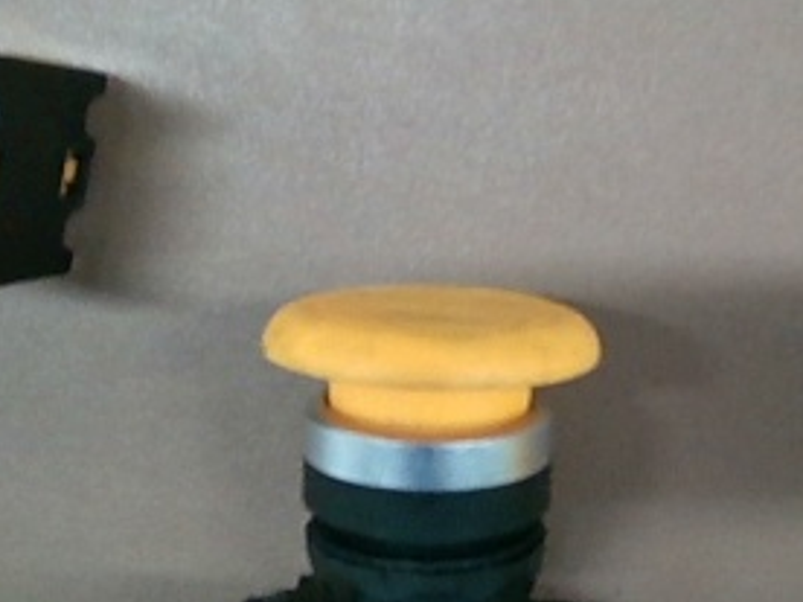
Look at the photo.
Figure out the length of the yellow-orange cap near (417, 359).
0.039 meters

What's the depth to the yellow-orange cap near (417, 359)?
0.126 meters

